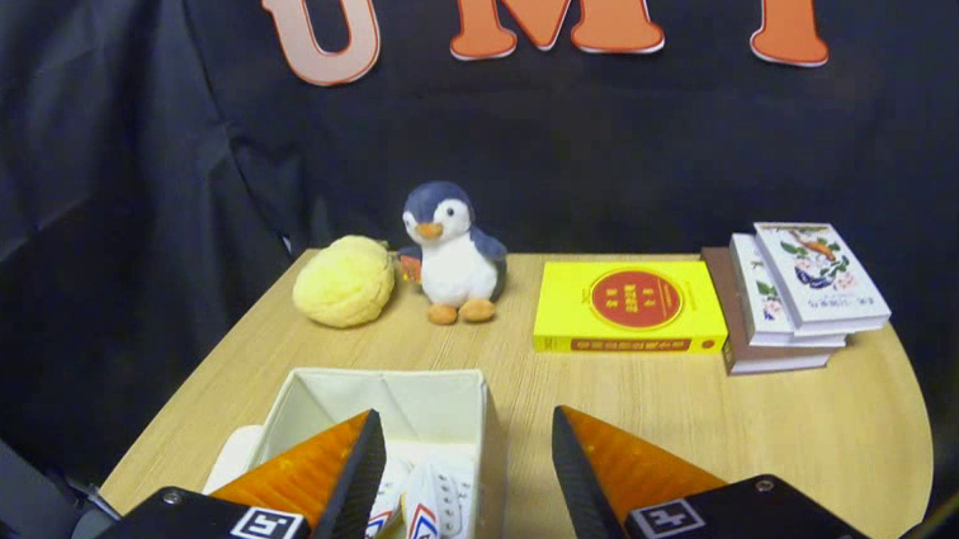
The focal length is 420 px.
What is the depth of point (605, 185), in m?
0.746
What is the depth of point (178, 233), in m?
0.940
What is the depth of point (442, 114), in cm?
79.2
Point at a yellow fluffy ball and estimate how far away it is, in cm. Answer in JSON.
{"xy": [344, 282], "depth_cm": 62.2}
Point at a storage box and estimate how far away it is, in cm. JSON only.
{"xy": [449, 409], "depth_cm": 35.2}
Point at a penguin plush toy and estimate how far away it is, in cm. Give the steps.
Position in the image: (452, 254)
Opposite edges: (417, 271), (489, 236)
Apparent size = sqrt((489 - 417)**2 + (271 - 236)**2) = 80 px
Actual size ~ 12.4 cm
Depth = focal length * actual size / apparent size = 420 * 12.4 / 80 = 65.1 cm
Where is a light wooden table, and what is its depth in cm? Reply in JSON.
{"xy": [779, 421], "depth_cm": 34.4}
